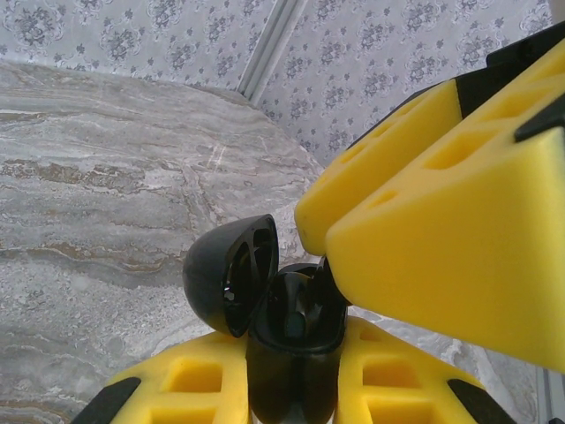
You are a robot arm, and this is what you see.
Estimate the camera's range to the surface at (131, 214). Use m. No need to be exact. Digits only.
0.32

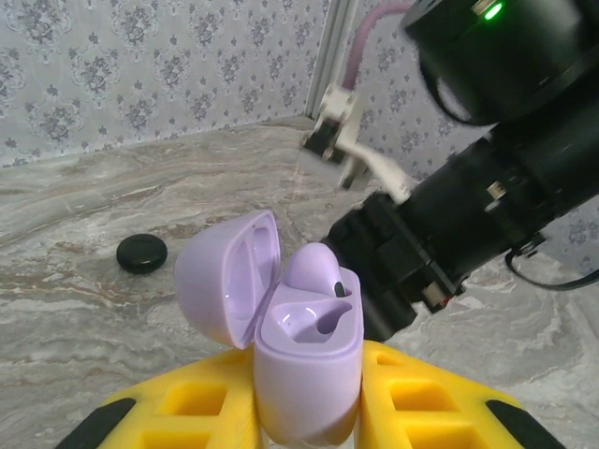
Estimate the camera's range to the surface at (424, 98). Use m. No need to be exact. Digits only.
0.72

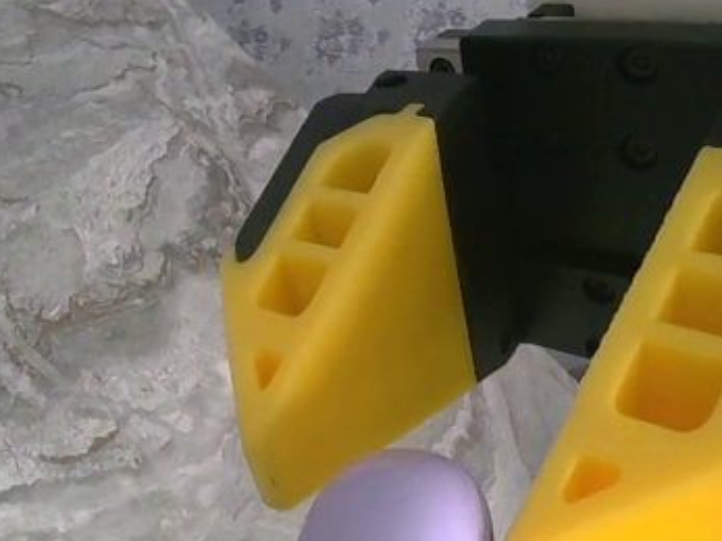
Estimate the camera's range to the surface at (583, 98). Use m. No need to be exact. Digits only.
0.14

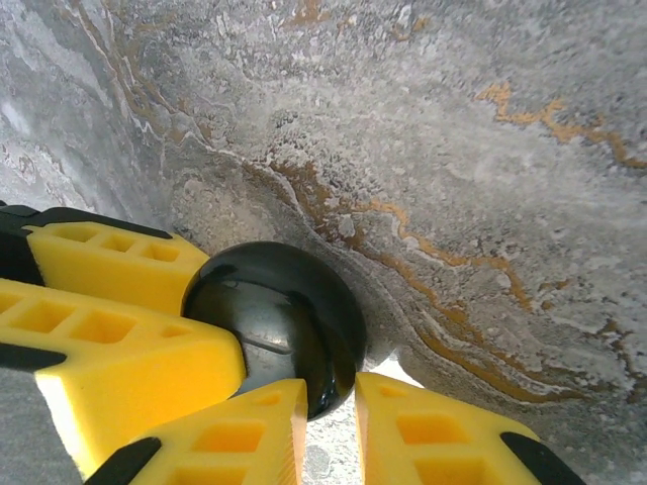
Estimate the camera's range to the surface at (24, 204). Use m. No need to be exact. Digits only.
0.23

